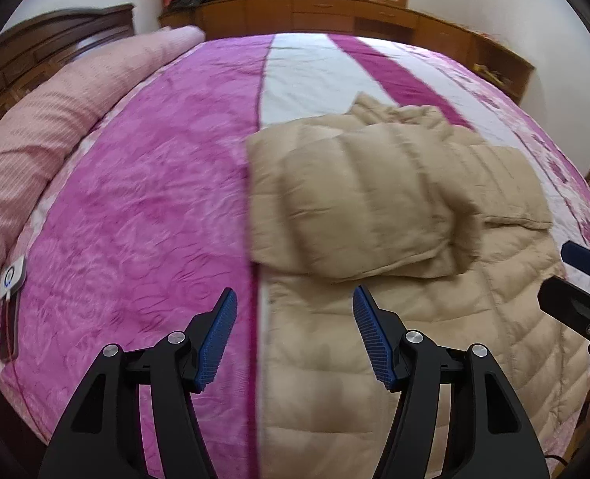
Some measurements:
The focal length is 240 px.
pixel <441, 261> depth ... 18.4 centimeters
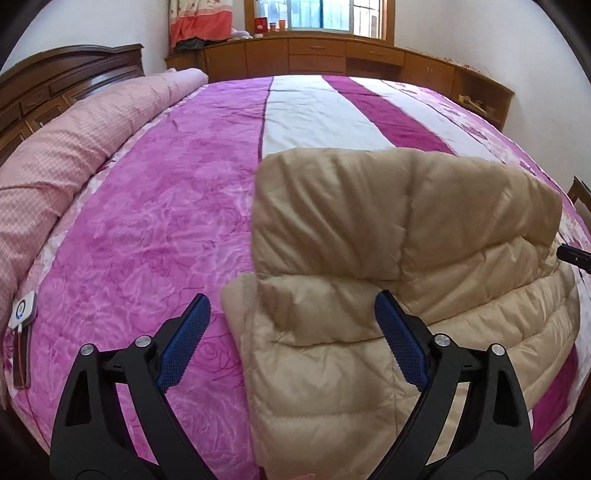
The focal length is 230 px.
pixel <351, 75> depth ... 168.6 centimeters
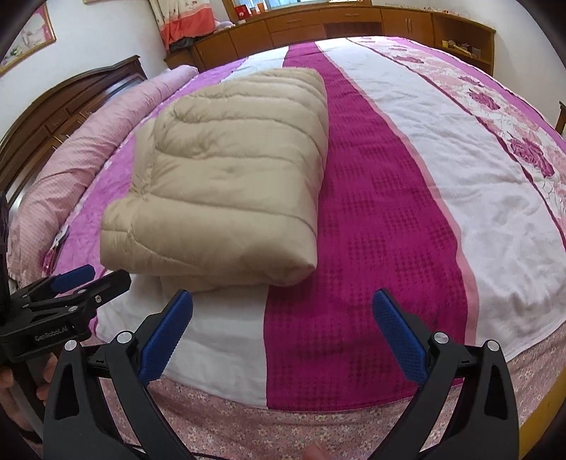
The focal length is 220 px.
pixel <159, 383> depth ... 17.9 centimeters
